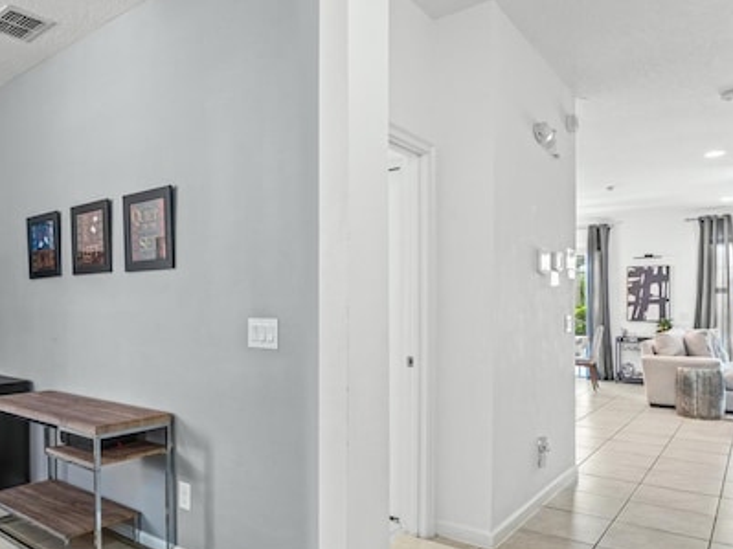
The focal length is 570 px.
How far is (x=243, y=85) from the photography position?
249cm

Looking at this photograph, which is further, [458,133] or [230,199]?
[458,133]

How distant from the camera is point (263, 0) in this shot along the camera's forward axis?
2.46 meters

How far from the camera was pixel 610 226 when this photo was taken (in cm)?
1026

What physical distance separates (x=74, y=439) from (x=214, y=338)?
4.49 feet

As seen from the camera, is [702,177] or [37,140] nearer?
[37,140]

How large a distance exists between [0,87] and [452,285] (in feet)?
11.3

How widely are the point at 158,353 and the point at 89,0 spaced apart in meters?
1.85

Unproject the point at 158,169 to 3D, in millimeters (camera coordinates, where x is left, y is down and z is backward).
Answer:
(1047, -521, -2800)

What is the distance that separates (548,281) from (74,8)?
318 centimetres

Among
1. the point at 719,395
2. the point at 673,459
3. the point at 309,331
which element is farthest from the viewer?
the point at 719,395

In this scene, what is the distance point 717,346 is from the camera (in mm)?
8251

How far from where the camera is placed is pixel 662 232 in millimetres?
9892

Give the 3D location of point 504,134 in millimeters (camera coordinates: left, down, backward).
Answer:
(-720, -736, -3210)

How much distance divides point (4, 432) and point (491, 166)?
328 centimetres

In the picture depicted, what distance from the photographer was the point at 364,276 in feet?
6.60

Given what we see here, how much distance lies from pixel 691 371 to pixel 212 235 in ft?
20.2

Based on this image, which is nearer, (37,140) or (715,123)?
(37,140)

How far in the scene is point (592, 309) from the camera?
401 inches

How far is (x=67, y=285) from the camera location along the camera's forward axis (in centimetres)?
332

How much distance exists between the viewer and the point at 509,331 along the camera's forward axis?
3226 mm

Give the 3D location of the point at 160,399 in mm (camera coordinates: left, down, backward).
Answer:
(1028, 623, -2697)

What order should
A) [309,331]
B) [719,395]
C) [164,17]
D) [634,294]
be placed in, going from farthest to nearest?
1. [634,294]
2. [719,395]
3. [164,17]
4. [309,331]
